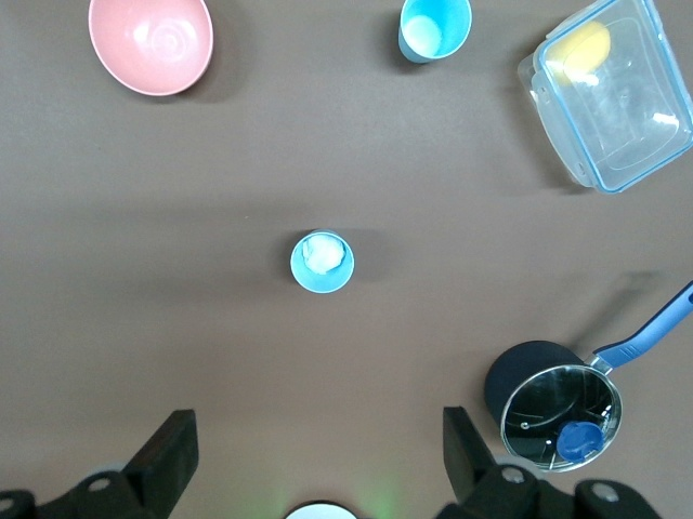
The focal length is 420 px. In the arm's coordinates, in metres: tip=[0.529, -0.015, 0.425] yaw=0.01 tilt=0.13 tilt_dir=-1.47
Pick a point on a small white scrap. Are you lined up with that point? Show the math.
Small white scrap: pixel (323, 251)
Where the gripper would land: (334, 227)
Gap right in the picture: about -0.015 m
Gap up in the picture: about -0.033 m
Picture right, in the arm's axes = (cos(yaw), sin(yaw)) = (cos(0.01), sin(0.01)) = (1.000, 0.010)
Picture up, in the arm's axes = (-sin(yaw), cos(yaw)) = (-0.010, 1.000)
Move = gap right * picture right + gap up * picture up = -0.015 * (1.000, 0.010) + (-0.033) * (-0.010, 1.000) = (-0.015, -0.033) m
Target = tip + move = (0.529, -0.015) + (-0.015, -0.033) = (0.514, -0.048) m
Length of the move = sqrt((-0.015)^2 + (-0.033)^2) = 0.036 m
Lined up (within 0.02 m)? 0.036 >= 0.02, so no
